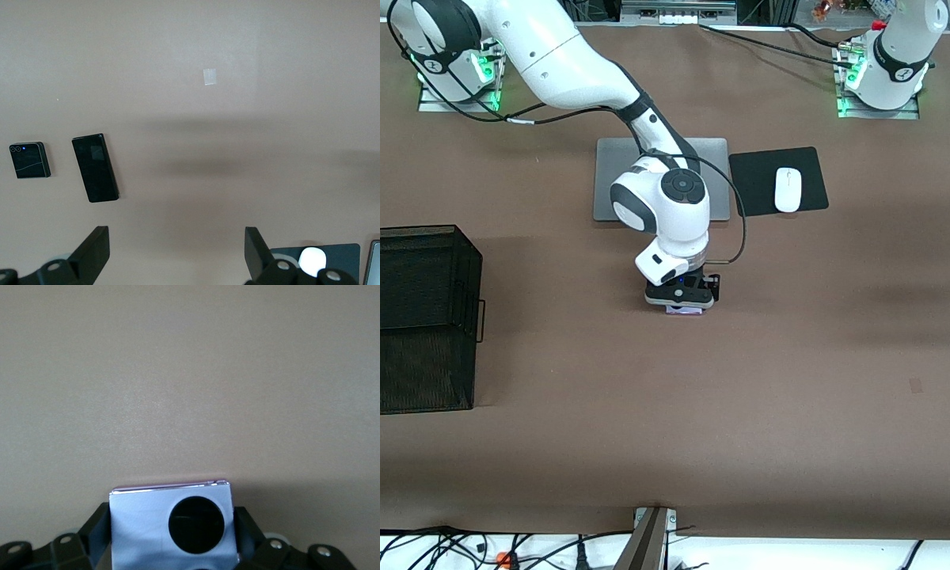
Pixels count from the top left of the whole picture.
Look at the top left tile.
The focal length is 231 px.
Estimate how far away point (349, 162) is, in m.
0.475
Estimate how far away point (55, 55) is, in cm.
46.6
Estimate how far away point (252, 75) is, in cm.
44.7
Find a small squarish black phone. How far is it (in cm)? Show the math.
Position in the image: (30, 161)
Endpoints: (27, 142), (32, 178)
Apparent span = sqrt((32 - 27)^2 + (178 - 142)^2) = 36 px
True span ≈ 8.4 cm
Distance from the camera = focal length * true span / apparent span = 231 * 8.4 / 36 = 53.9 cm
